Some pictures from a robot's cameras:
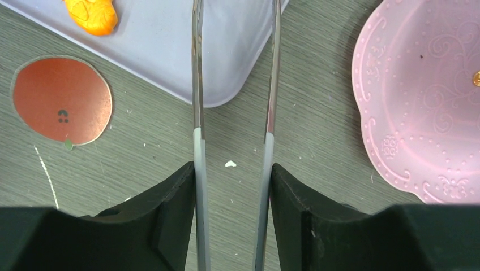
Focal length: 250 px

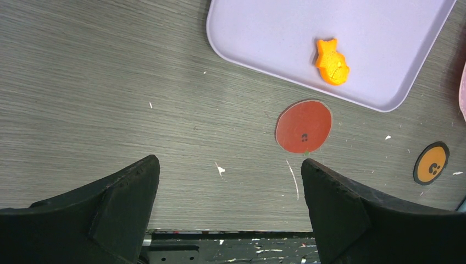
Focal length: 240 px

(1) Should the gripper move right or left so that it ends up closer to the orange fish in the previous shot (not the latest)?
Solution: left
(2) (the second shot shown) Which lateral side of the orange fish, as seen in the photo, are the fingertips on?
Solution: left
